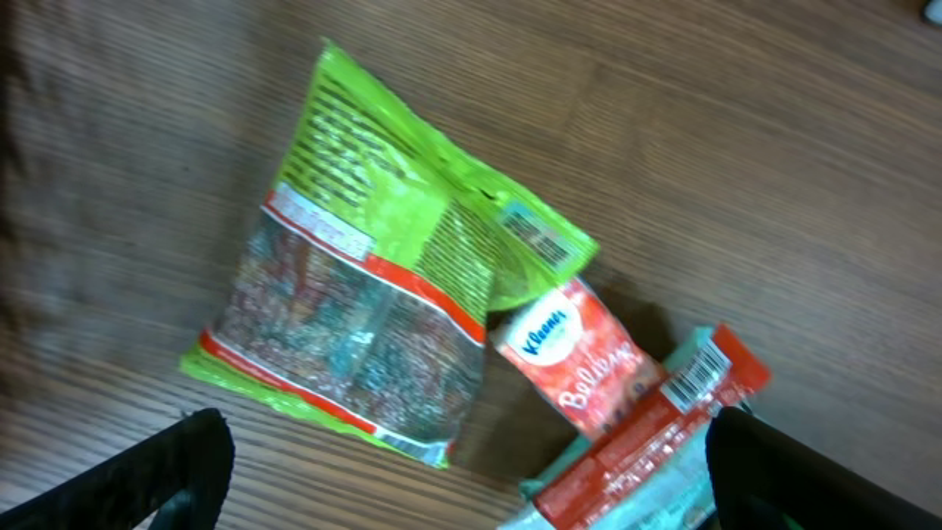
### Across the image, toward the white label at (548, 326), which way does the green plastic snack packet need to go? Left or right?
(A) left
(B) right
(B)

### Does the white label need to move down or up in the image so that it reaches the green plastic snack packet?
(A) down
(B) up
(B)

